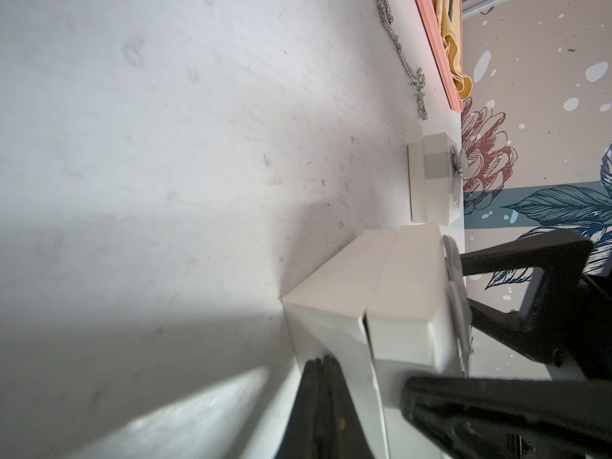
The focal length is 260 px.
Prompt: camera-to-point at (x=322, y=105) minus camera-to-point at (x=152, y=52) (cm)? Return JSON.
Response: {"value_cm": 5.7}

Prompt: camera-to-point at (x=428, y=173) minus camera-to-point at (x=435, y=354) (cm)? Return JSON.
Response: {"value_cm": 14.9}

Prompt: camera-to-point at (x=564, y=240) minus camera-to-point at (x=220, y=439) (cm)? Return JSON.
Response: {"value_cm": 3.4}

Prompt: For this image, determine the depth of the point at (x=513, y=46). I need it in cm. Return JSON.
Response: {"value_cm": 55.0}

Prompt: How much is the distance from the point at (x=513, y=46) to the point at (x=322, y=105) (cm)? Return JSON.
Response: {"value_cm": 71.5}

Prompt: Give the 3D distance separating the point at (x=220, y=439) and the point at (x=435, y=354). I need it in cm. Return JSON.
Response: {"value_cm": 6.7}

